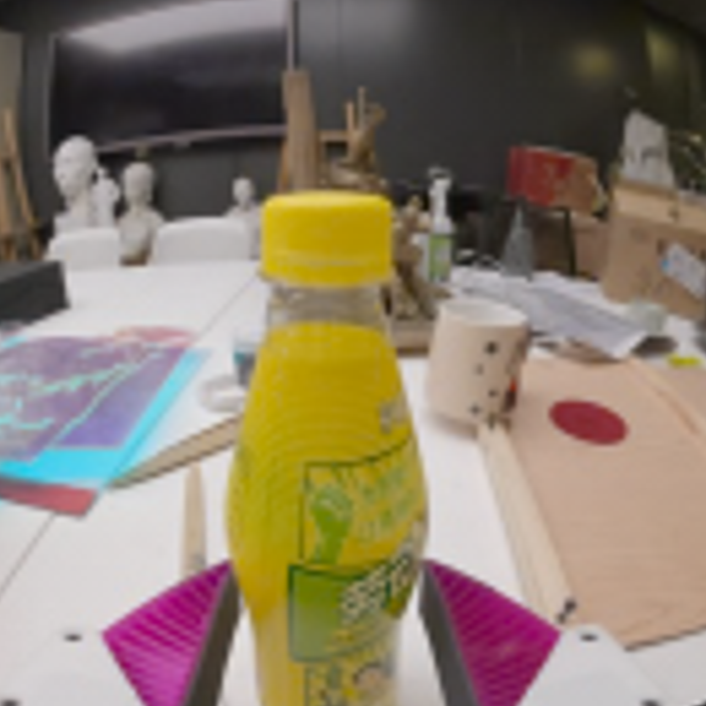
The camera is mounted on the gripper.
The distance between the camera and point [686, 350] comes out to 2.4 ft.
The distance between the camera and point [534, 160] comes out to 6.8 ft.
The distance between the camera and point [2, 116] comes out to 6.7 ft.
The distance between the camera and point [399, 703] comes out to 0.6 ft.
The distance between the camera and point [8, 225] comes out to 7.1 ft.
The distance between the camera and point [203, 19] comes out to 6.7 ft.
